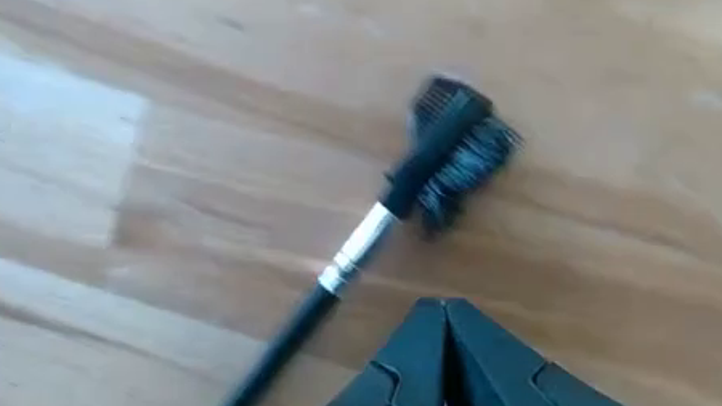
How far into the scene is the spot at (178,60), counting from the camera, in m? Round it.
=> 0.12 m
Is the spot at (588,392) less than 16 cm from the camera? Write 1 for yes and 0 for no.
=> 1
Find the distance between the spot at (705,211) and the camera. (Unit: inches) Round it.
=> 4 in
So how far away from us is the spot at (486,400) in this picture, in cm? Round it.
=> 7 cm
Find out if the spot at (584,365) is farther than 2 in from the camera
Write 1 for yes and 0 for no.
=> 1
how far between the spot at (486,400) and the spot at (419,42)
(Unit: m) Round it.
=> 0.07 m
